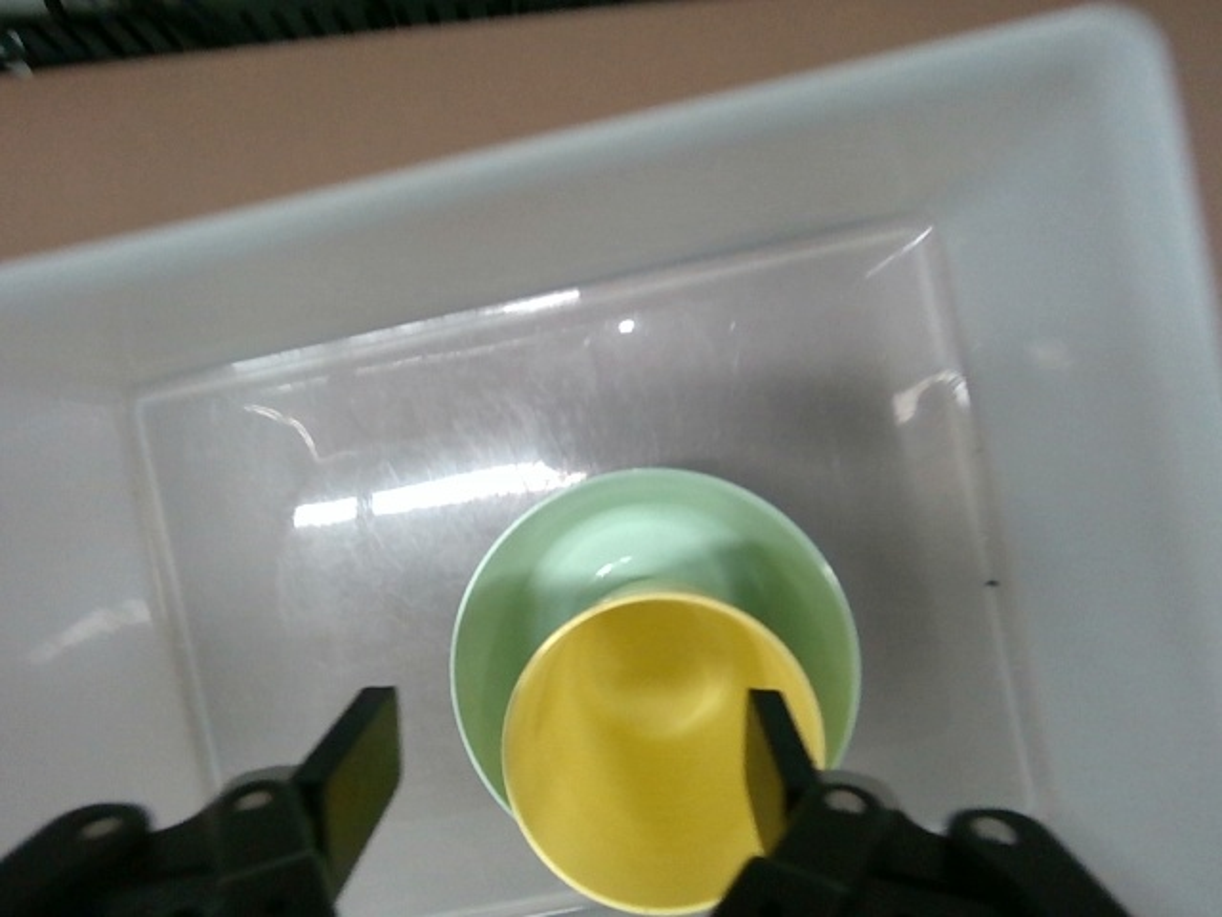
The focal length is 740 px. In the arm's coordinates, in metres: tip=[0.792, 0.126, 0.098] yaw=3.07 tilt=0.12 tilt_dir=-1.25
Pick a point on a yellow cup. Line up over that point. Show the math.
Yellow cup: at (625, 721)
Where the gripper would land: (599, 656)
Error right in the picture ≈ 0.009 m
Error up in the picture ≈ -0.021 m
Picture right, in the arm's axes = (cos(yaw), sin(yaw)) = (cos(3.07), sin(3.07)) = (-0.997, 0.072)
Picture up, in the arm's axes = (-sin(yaw), cos(yaw)) = (-0.072, -0.997)
Move = error right · picture right + error up · picture up = 0.009 · (-0.997, 0.072) + (-0.021) · (-0.072, -0.997) = (-0.007, 0.022) m
Target = tip + move = (0.792, 0.126) + (-0.007, 0.022) = (0.785, 0.148) m
Length of the move = √((-0.007)² + 0.022²) = 0.023 m
Already lined up (within 0.02 m)? 0.023 ≥ 0.02, so no
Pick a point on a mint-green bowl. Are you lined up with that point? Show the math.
Mint-green bowl: at (676, 530)
Where the gripper would land: (599, 656)
Error right in the picture ≈ 0.027 m
Error up in the picture ≈ 0.042 m
Picture right, in the arm's axes = (cos(yaw), sin(yaw)) = (cos(3.07), sin(3.07)) = (-0.997, 0.072)
Picture up, in the arm's axes = (-sin(yaw), cos(yaw)) = (-0.072, -0.997)
Move = error right · picture right + error up · picture up = 0.027 · (-0.997, 0.072) + 0.042 · (-0.072, -0.997) = (-0.030, -0.040) m
Target = tip + move = (0.792, 0.126) + (-0.030, -0.040) = (0.762, 0.086) m
Length of the move = √((-0.030)² + (-0.040)²) = 0.050 m
Lined up (within 0.02 m)? 0.050 ≥ 0.02, so no
